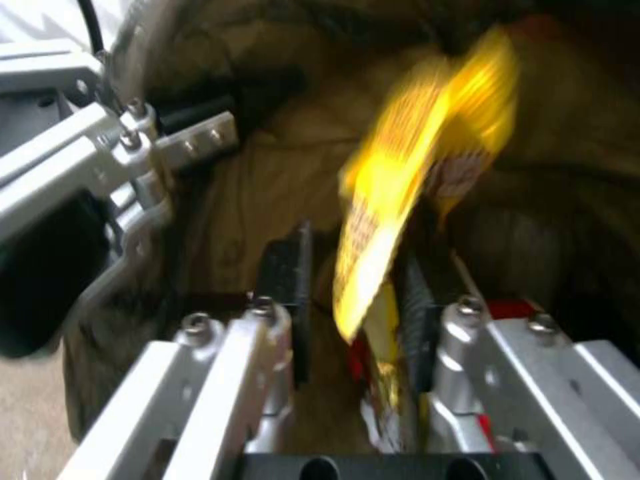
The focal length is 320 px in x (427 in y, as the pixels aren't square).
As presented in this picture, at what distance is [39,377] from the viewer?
687 millimetres

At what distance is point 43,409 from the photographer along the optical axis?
0.66 m

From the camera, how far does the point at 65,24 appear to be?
0.34 metres
